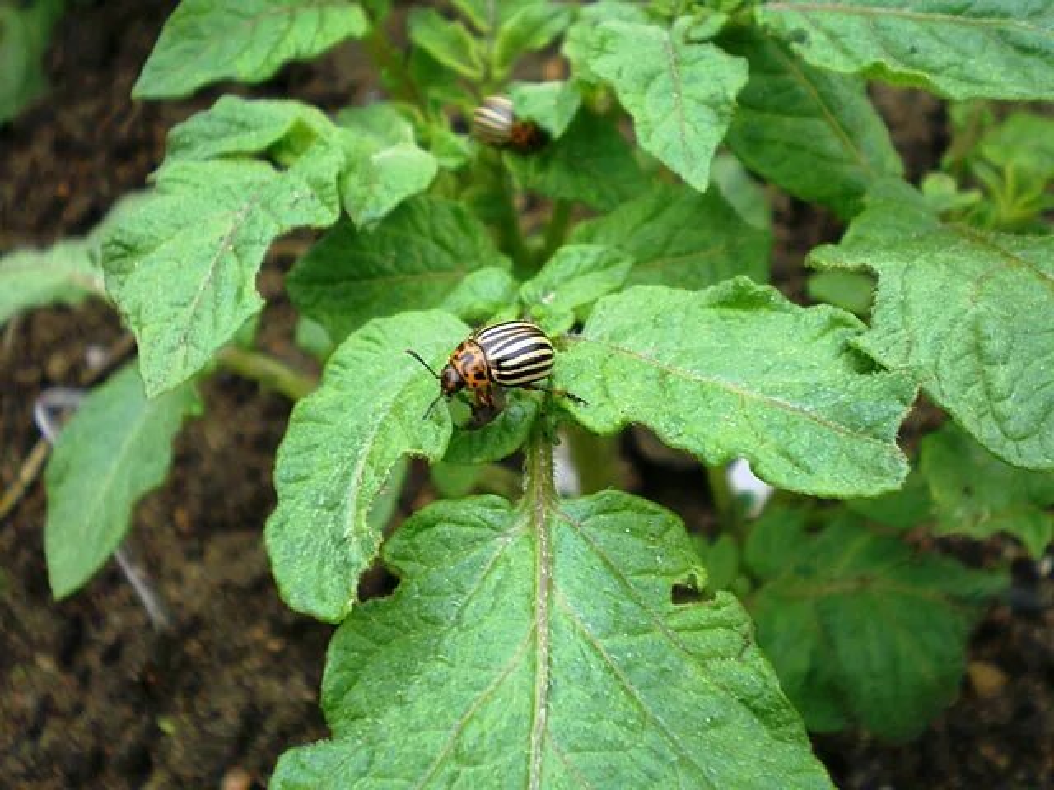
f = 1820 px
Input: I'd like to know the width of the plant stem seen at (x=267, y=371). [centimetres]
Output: Maybe 0.3 cm.
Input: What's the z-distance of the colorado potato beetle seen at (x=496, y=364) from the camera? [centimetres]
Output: Roughly 14.7 cm.
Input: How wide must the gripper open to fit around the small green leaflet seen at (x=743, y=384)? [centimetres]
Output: I'd put it at 1.4 cm.
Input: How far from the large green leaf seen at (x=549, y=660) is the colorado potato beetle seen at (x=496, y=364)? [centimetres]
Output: Just about 2.4 cm.
